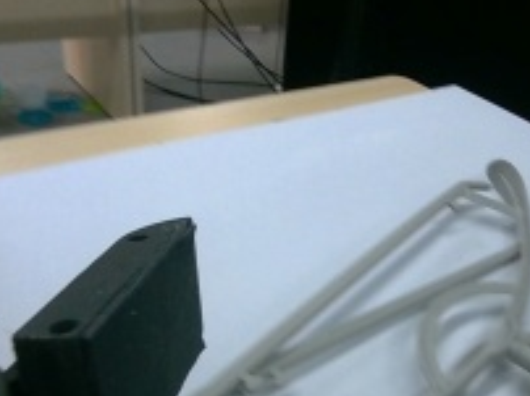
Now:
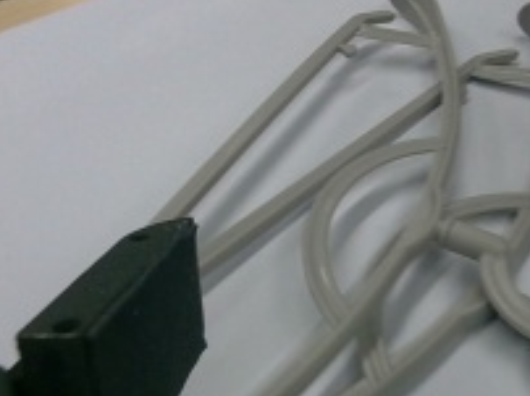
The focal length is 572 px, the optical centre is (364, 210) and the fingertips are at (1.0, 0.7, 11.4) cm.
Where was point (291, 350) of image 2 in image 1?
out of view
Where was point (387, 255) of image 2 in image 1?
[473, 356]
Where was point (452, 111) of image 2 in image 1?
[527, 266]
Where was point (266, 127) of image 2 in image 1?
[389, 249]
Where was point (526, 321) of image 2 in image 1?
out of view
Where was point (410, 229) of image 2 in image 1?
[491, 343]
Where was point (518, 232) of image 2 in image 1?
out of view
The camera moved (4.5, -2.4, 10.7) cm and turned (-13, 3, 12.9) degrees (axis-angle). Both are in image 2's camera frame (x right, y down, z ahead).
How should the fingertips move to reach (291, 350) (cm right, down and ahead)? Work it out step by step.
Same point in image 1: out of view, so can't triangulate
Depth ≈ 21.6 cm
Right of the camera = (x − centre x) × depth ÷ focal length = (291 − 364) × 21.6 ÷ 572 = -2.8 cm
Down from the camera = (y − centre y) × depth ÷ focal length = (350 − 210) × 21.6 ÷ 572 = 5.3 cm
From the fingertips = (right, down, depth) − fingertips = (-2.8, 5.3, 21.6) − (1.0, 0.7, 11.4) = (-3.8, 4.6, 10.2) cm
Is that point where the fingertips would close? no
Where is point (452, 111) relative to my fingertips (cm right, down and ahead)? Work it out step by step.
Same point in image 1: (527, 266)
Lens distortion: small
Without the rotation = (527, 266) rotated by (13, -3, -12.9) degrees = (490, 102)
Shift in x = 490 − 452 = 38 px
Pixels from centre = 490 − 364 = 126 px
Depth = (focal length × move right − pixels from centre × move ahead) ÷ shift = (572 × 4.5 − 126 × 10.7) ÷ 38 = (2574 − 1348.2) ÷ 38 = 1225.8 ÷ 38 = 32.3 cm
Right of the camera = (x − centre x) × depth ÷ focal length = (452 − 364) × 32.3 ÷ 572 = 5.0 cm
Down from the camera = (y − centre y) × depth ÷ focal length = (111 − 210) × 32.3 ÷ 572 = -5.6 cm
From the fingertips = (right, down, depth) − fingertips = (5.0, -5.6, 32.3) − (1.0, 0.7, 11.4) = (4.0, -6.3, 20.9) cm
Is that point where the fingertips would close? no
